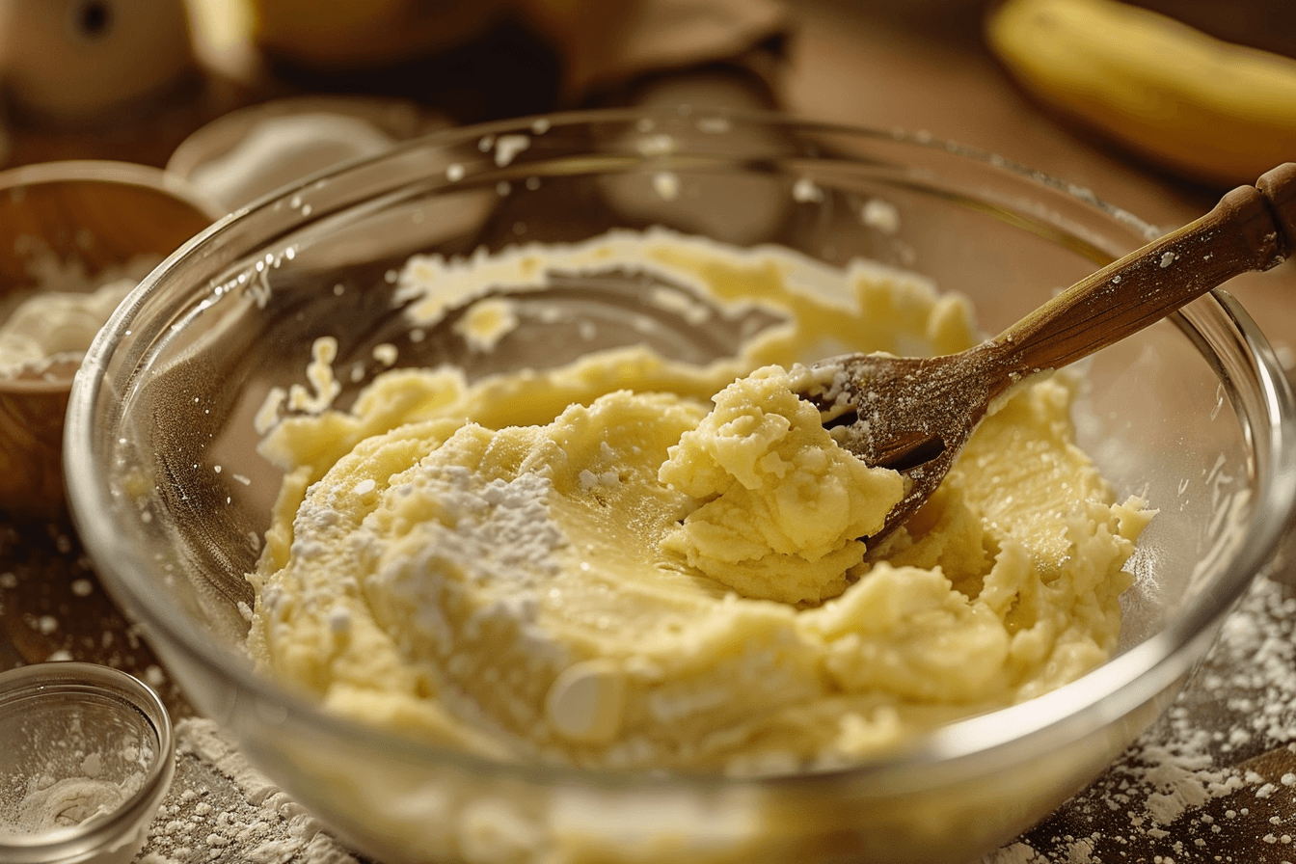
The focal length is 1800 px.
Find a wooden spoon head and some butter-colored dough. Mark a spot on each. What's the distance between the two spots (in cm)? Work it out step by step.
Wooden spoon head: at (904, 415), depth ≈ 35.3 cm
Butter-colored dough: at (683, 543), depth ≈ 34.4 cm
Gap in the image plane ≈ 5.0 cm
Depth gap = 35.3 - 34.4 = 0.9 cm
Distance = sqrt(gap in the image plane^2 + depth gap^2) = sqrt(5.0^2 + 0.9^2) = 5.1 cm
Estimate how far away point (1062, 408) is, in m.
0.39
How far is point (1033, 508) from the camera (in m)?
0.37
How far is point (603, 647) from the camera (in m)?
0.30
